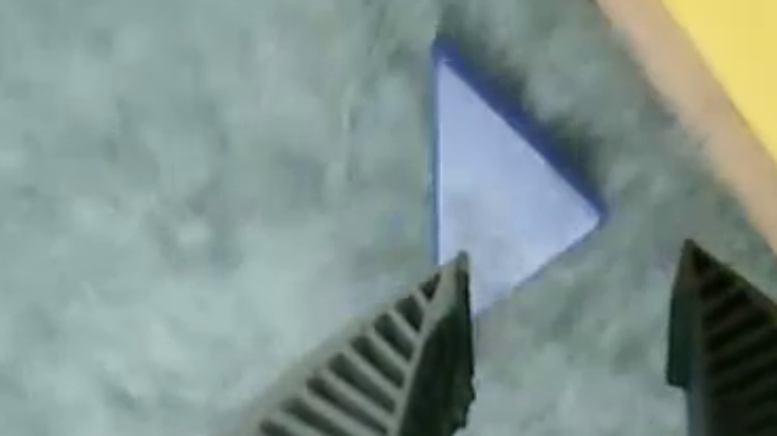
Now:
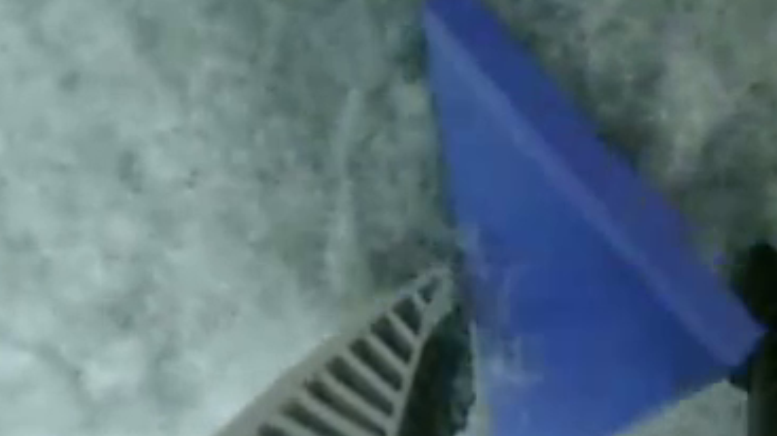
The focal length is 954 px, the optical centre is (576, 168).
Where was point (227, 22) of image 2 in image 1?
[281, 32]
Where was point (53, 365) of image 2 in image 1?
[152, 231]
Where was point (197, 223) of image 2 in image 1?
[252, 149]
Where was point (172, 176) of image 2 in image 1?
[240, 120]
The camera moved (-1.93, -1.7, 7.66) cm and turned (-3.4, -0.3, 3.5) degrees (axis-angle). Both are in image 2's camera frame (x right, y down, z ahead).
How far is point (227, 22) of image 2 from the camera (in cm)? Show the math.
Match in image 1: (281, 32)
Lens distortion: small
Without the rotation = (281, 32) rotated by (3.4, 0.3, -3.5) degrees = (274, -8)
Parallax in x = 274 − 227 = 47 px
Pixels from centre = 274 − 576 = -302 px
Depth = (focal length × move right − pixels from centre × move ahead) ÷ parallax = (954 × (-1.93) − (-302) × 7.66) ÷ 47 = (-1841.22 − (-2313.32)) ÷ 47 = 472.1 ÷ 47 = 10.0 cm
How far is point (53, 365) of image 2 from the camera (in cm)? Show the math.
Match in image 1: (152, 231)
Lens distortion: small
Without the rotation = (152, 231) rotated by (3.4, 0.3, -3.5) degrees = (162, 200)
Parallax in y = 200 − 365 = -165 px
Pixels from centre = 200 − 168 = 32 px
Depth = (focal length × move down − pixels from centre × move ahead) ÷ parallax = (954 × (-1.7) − 32 × 7.66) ÷ (-165) = (-1621.8 − 245.12) ÷ (-165) = -1866.92 ÷ (-165) = 11.3 cm
